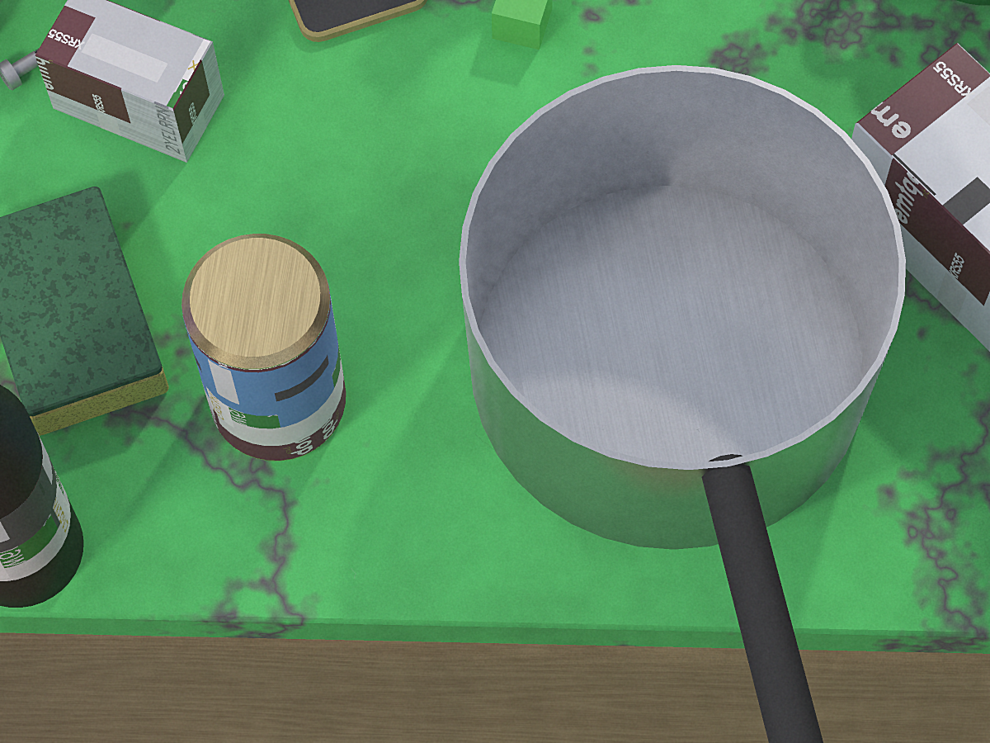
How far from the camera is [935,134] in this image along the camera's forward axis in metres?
1.218

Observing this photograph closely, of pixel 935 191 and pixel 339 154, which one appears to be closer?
pixel 935 191

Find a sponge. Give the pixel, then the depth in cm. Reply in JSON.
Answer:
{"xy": [73, 314], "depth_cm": 124.2}

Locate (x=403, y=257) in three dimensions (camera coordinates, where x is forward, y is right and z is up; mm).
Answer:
(1287, -45, 57)

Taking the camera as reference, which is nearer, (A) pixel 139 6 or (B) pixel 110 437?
(B) pixel 110 437

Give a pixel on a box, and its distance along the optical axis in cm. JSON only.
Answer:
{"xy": [131, 75], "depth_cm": 126.4}

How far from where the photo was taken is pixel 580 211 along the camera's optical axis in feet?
4.236

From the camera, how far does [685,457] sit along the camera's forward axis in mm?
1240

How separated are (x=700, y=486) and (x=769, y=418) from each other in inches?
4.61

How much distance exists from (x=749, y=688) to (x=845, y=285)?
27.00 inches

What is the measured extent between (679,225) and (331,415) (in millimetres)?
203

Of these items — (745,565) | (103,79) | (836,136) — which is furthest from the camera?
(103,79)

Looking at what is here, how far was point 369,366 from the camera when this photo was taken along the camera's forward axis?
4.147 ft

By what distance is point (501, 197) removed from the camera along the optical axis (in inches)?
47.73

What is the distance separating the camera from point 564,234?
4.220 feet

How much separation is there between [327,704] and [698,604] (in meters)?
0.725

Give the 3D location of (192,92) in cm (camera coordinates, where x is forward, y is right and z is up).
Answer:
(127.3, -14.9, 13.8)

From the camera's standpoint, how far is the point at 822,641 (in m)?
1.221

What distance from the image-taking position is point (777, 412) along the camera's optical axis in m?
1.248
